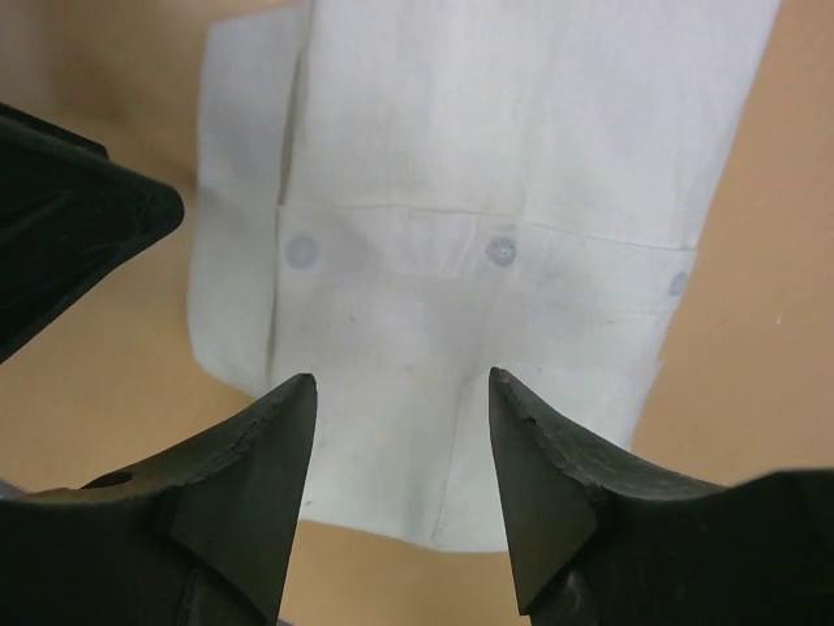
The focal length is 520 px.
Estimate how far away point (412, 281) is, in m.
0.229
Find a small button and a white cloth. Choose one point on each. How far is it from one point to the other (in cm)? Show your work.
Small button: at (302, 251), depth ~ 22.6 cm
White cloth: at (452, 189), depth ~ 21.3 cm
Gap in the image plane ~ 6.9 cm
Depth gap = 22.6 - 21.3 = 1.3 cm
Distance = sqrt(gap in the image plane**2 + depth gap**2) = sqrt(6.9**2 + 1.3**2) = 7.0 cm
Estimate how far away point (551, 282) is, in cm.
23.4
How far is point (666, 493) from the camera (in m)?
0.062
